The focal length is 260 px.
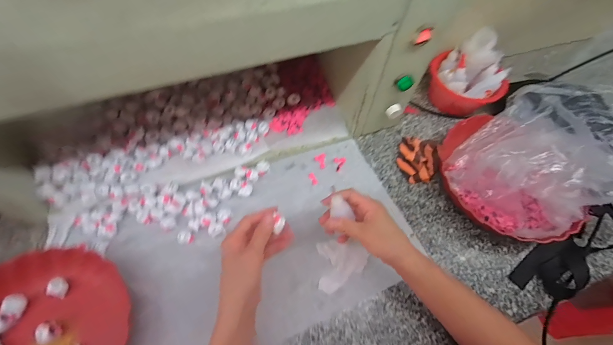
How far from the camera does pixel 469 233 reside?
45.9 centimetres

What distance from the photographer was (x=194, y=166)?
477 millimetres

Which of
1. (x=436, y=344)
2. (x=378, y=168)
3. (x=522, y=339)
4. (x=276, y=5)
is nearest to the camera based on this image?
(x=276, y=5)

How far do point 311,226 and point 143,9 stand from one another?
363mm

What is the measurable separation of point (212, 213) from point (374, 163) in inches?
12.50

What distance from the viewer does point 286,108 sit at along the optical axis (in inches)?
21.77

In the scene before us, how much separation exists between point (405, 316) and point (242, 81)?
0.516 meters

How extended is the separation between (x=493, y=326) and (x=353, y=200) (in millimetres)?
232

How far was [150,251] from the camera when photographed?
0.424 m

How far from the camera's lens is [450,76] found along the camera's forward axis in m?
0.532

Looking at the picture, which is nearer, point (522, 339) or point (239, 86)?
point (522, 339)

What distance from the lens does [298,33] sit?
0.279 meters

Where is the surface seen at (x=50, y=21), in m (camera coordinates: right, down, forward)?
(-0.240, -0.142, 0.246)

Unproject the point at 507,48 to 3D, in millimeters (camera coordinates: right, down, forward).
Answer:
(643, -396, 834)

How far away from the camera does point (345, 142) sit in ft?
1.763

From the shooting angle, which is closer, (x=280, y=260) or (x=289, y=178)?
(x=280, y=260)

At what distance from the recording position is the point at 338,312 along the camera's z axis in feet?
1.297

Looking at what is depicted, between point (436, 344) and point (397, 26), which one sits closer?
point (397, 26)

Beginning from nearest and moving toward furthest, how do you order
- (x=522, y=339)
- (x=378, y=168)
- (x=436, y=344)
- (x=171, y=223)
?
(x=522, y=339) → (x=436, y=344) → (x=171, y=223) → (x=378, y=168)

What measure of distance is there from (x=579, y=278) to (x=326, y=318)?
1.289 ft

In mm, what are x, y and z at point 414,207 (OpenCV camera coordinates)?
(200, 65, 482)

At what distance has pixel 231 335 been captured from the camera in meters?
0.289

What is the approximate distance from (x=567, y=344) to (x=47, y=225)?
164.9 cm
